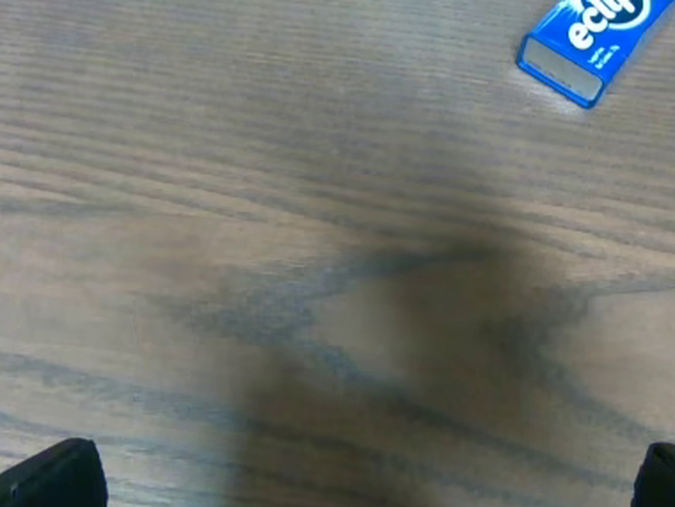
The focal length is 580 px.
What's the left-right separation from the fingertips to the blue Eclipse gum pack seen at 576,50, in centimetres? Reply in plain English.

For the fingers to line up with the blue Eclipse gum pack seen at 576,50, the hand should shift 8.3 centimetres right.

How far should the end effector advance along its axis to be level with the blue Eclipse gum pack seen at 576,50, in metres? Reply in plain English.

Looking down the gripper's axis, the fingertips are behind the blue Eclipse gum pack seen at 576,50 by 0.170 metres.

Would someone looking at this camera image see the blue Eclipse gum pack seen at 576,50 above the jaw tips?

Yes.

